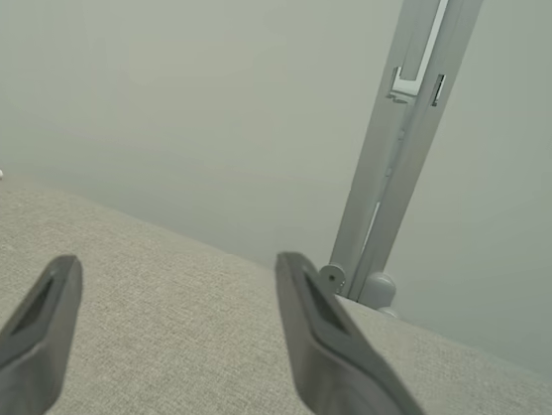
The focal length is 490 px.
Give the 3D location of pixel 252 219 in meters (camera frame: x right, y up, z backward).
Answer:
(-0.034, -0.018, -0.691)

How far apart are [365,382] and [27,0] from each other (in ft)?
2.609

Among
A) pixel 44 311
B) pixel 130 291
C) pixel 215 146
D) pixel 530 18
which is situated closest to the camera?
pixel 44 311

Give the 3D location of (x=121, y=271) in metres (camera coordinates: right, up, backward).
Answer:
(-0.112, -0.047, -0.344)

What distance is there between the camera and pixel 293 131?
0.633 m

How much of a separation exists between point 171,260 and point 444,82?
0.368 meters

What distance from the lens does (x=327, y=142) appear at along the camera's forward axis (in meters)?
0.626

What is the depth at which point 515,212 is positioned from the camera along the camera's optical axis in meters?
0.599

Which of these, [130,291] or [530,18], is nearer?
[130,291]

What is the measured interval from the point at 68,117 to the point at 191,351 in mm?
572

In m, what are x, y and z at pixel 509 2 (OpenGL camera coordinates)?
(0.220, 0.197, -0.537)

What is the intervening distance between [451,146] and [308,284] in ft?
1.751

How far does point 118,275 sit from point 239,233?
0.372 metres

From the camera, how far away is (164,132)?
688 mm

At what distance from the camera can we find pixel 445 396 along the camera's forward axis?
12.09 inches

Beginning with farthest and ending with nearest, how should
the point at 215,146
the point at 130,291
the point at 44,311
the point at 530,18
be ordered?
1. the point at 215,146
2. the point at 530,18
3. the point at 130,291
4. the point at 44,311

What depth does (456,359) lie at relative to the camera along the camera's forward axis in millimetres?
350

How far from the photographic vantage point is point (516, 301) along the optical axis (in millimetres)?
628

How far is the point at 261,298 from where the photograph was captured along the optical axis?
35.4 centimetres

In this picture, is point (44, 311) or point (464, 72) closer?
point (44, 311)

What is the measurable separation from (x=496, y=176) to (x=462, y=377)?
1.046ft

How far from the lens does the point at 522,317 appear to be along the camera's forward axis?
0.632 m

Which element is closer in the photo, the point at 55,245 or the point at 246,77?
the point at 55,245
